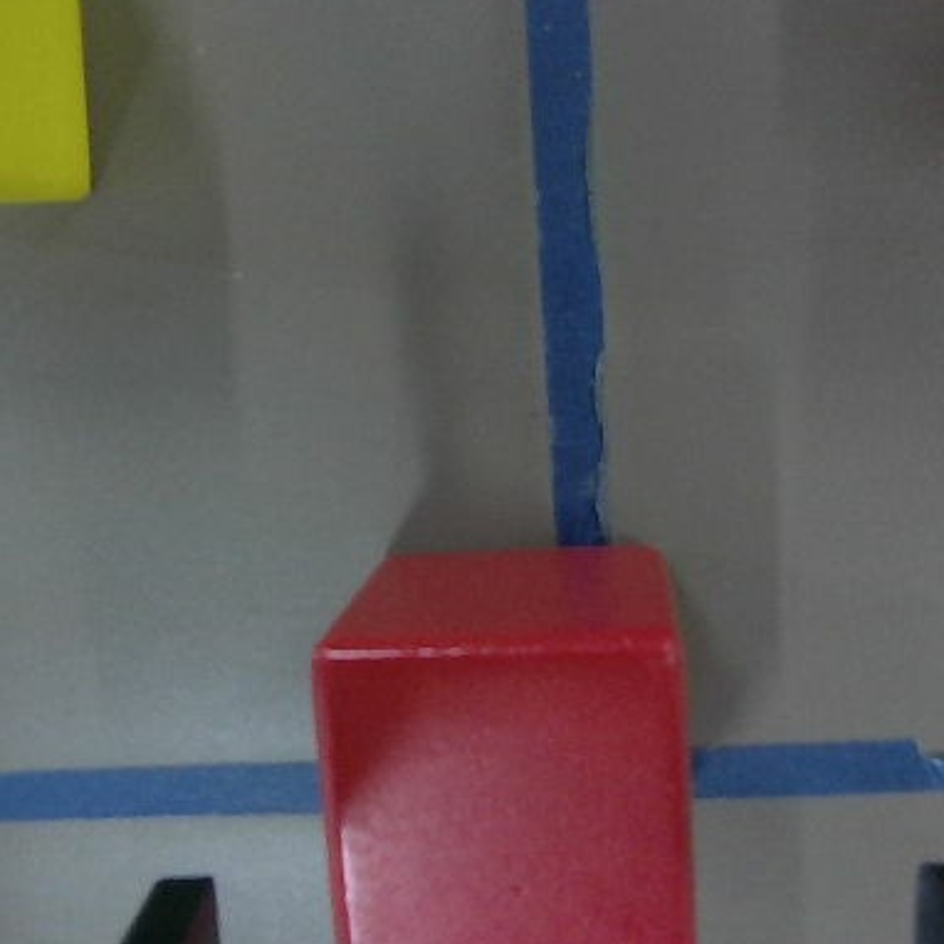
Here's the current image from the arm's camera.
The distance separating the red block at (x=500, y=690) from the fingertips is 0.033 m.
